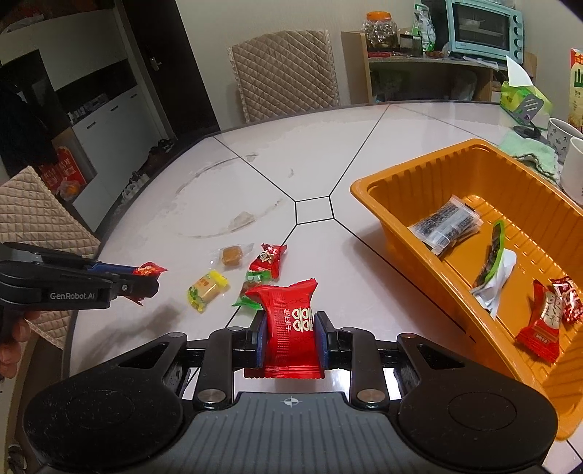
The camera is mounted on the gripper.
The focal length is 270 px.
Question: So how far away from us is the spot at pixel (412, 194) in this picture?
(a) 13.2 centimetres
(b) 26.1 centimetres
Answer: (b) 26.1 centimetres

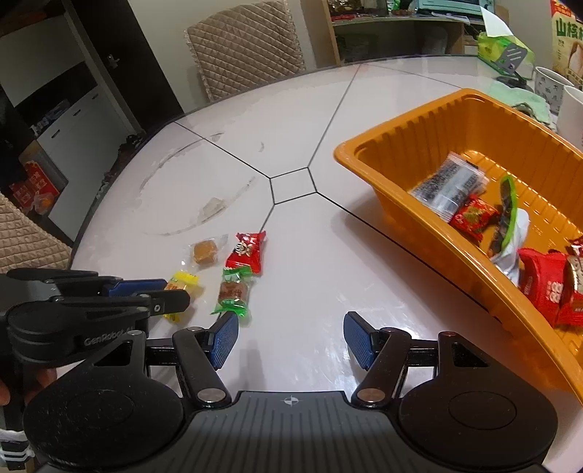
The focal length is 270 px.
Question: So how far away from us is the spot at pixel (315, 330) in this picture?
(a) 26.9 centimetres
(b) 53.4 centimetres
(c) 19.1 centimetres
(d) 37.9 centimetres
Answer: (c) 19.1 centimetres

